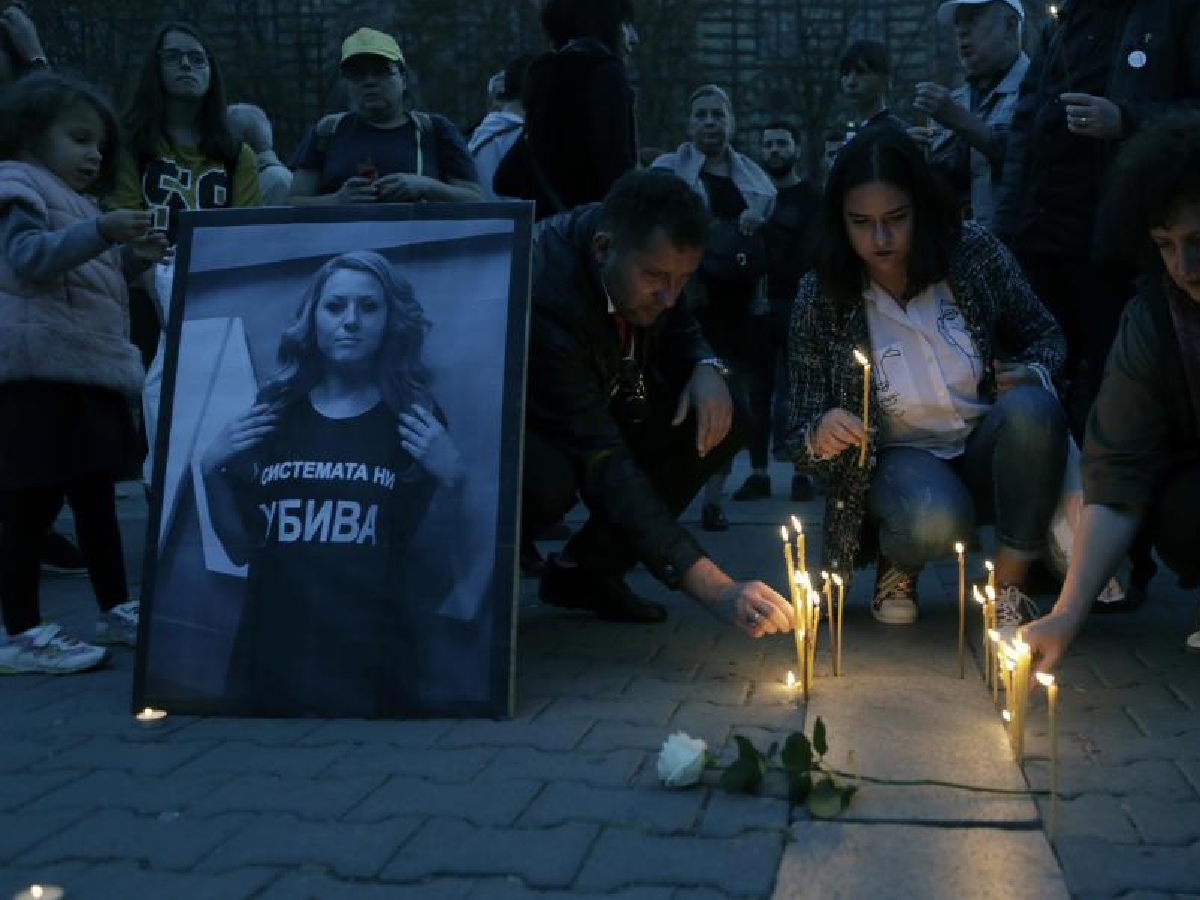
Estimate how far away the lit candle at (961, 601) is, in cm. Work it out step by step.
Opposite edges: (960, 541), (963, 677)
Actual span ≈ 35.5 cm
Span in pixels = √((963 − 960)² + (677 − 541)²) = 136 px
Focal length ≈ 1260 px
Distance = focal length × actual span / span in pixels = 1260 × 35.5 / 136 = 328.9 cm
